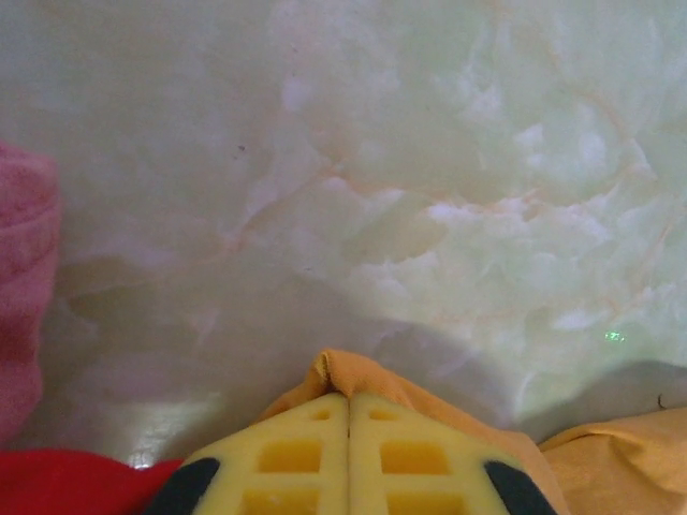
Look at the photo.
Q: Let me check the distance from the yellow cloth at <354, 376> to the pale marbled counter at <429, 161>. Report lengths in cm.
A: The vector from the yellow cloth at <354, 376> to the pale marbled counter at <429, 161> has a length of 5.6 centimetres.
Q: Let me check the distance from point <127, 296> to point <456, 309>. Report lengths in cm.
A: The vector from point <127, 296> to point <456, 309> has a length of 8.5 centimetres.
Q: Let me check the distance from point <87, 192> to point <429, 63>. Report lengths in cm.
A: The vector from point <87, 192> to point <429, 63> has a length of 8.0 centimetres.
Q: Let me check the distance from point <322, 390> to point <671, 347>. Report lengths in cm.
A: The vector from point <322, 390> to point <671, 347> has a length of 17.1 centimetres.
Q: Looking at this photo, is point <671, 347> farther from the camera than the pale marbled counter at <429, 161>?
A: yes
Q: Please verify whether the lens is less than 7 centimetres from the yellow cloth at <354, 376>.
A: no
